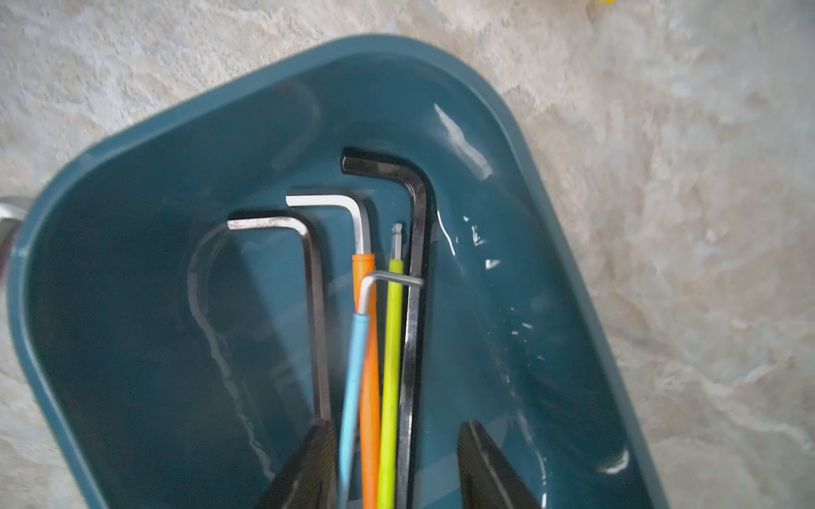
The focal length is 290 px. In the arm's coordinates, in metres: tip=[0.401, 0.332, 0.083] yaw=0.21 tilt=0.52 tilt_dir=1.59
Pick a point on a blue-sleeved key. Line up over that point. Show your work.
Blue-sleeved key: at (352, 373)
Where the gripper would land: (387, 377)
Gap right in the image ≈ -0.018 m
Gap up in the image ≈ 0.003 m
Image right, in the arm's axes = (cos(yaw), sin(yaw)) = (cos(0.21), sin(0.21)) = (0.978, 0.208)
Image up, in the arm's axes = (-sin(yaw), cos(yaw)) = (-0.208, 0.978)
Move = gap right · image right + gap up · image up = -0.018 · (0.978, 0.208) + 0.003 · (-0.208, 0.978) = (-0.018, -0.001) m
Target = tip + move = (0.401, 0.332) + (-0.018, -0.001) = (0.383, 0.331) m
Distance to move = √((-0.018)² + (-0.001)²) = 0.018 m
Lined up before the move (within 0.02 m)? 0.018 < 0.02, so yes
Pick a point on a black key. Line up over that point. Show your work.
Black key: at (415, 309)
Where the gripper would land: (387, 377)
Gap right in the image ≈ 0.014 m
Gap up in the image ≈ 0.033 m
Image right, in the arm's axes = (cos(yaw), sin(yaw)) = (cos(0.21), sin(0.21)) = (0.978, 0.208)
Image up, in the arm's axes = (-sin(yaw), cos(yaw)) = (-0.208, 0.978)
Move = gap right · image right + gap up · image up = 0.014 · (0.978, 0.208) + 0.033 · (-0.208, 0.978) = (0.007, 0.035) m
Target = tip + move = (0.401, 0.332) + (0.007, 0.035) = (0.408, 0.367) m
Distance to move = √(0.007² + 0.035²) = 0.036 m
Lined up before the move (within 0.02 m)? 0.036 ≥ 0.02, so no
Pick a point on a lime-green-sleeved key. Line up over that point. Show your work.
Lime-green-sleeved key: at (392, 352)
Where the gripper would land: (387, 377)
Gap right in the image ≈ 0.002 m
Gap up in the image ≈ 0.012 m
Image right, in the arm's axes = (cos(yaw), sin(yaw)) = (cos(0.21), sin(0.21)) = (0.978, 0.208)
Image up, in the arm's axes = (-sin(yaw), cos(yaw)) = (-0.208, 0.978)
Move = gap right · image right + gap up · image up = 0.002 · (0.978, 0.208) + 0.012 · (-0.208, 0.978) = (-0.001, 0.012) m
Target = tip + move = (0.401, 0.332) + (-0.001, 0.012) = (0.400, 0.344) m
Distance to move = √((-0.001)² + 0.012²) = 0.012 m
Lined up before the move (within 0.02 m)? 0.012 < 0.02, so yes
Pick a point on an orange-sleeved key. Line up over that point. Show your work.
Orange-sleeved key: at (370, 397)
Where the gripper would land: (387, 377)
Gap right in the image ≈ -0.009 m
Gap up in the image ≈ -0.010 m
Image right, in the arm's axes = (cos(yaw), sin(yaw)) = (cos(0.21), sin(0.21)) = (0.978, 0.208)
Image up, in the arm's axes = (-sin(yaw), cos(yaw)) = (-0.208, 0.978)
Move = gap right · image right + gap up · image up = -0.009 · (0.978, 0.208) + (-0.010) · (-0.208, 0.978) = (-0.007, -0.012) m
Target = tip + move = (0.401, 0.332) + (-0.007, -0.012) = (0.394, 0.320) m
Distance to move = √((-0.007)² + (-0.012)²) = 0.014 m
Lined up before the move (within 0.02 m)? 0.014 < 0.02, so yes
